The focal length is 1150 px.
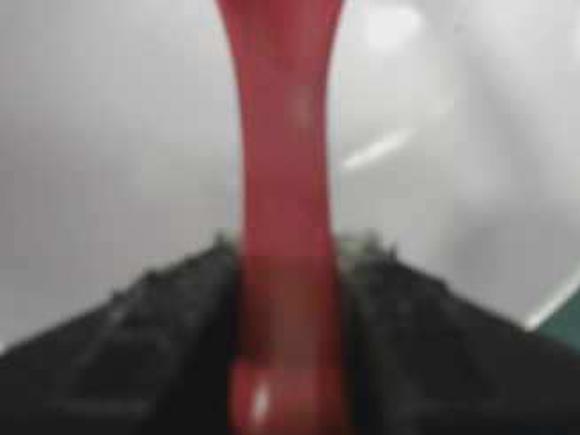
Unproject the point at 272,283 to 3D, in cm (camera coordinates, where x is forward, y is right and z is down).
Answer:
(14.5, -0.2, 0.8)

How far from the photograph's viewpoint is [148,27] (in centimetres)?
23.8

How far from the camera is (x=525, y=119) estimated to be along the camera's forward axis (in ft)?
0.69

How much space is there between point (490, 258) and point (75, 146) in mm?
86

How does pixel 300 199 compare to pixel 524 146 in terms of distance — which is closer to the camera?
pixel 300 199

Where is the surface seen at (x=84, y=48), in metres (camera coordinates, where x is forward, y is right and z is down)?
(0.235, -0.042, -0.034)

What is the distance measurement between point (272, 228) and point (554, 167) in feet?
0.24

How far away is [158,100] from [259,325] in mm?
107

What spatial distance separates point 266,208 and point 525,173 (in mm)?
73

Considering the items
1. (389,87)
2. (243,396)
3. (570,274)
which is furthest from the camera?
(389,87)

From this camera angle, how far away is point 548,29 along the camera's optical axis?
0.21m

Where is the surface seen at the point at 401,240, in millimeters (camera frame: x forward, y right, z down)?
(221, 21, 4)

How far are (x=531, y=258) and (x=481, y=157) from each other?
2.9 cm

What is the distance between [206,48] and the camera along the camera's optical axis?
239mm

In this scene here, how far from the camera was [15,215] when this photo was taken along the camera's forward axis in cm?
21.8

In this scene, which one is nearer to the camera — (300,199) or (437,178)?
(300,199)

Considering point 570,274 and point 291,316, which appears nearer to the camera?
point 291,316

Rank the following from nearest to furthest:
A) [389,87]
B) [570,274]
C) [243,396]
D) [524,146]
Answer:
[243,396] < [570,274] < [524,146] < [389,87]

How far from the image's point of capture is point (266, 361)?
14.0 centimetres

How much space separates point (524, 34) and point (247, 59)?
3.07 inches

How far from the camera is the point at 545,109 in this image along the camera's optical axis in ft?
0.68

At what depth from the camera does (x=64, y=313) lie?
0.693 feet

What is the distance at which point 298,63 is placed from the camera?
0.16 metres
